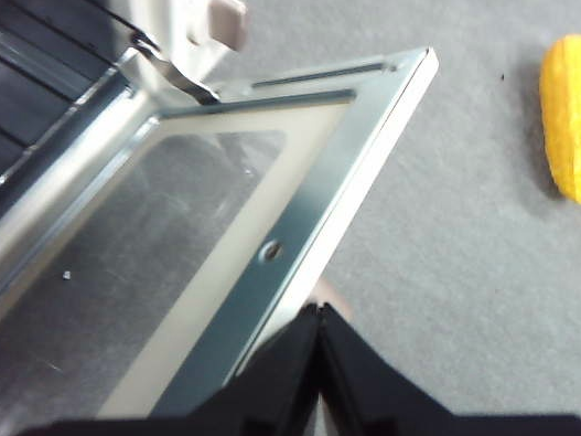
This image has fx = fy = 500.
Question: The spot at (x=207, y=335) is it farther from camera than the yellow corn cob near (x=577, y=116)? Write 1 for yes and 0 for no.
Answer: 0

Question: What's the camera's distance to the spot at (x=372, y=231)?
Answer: 310 mm

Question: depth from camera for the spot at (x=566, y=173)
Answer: 333 mm

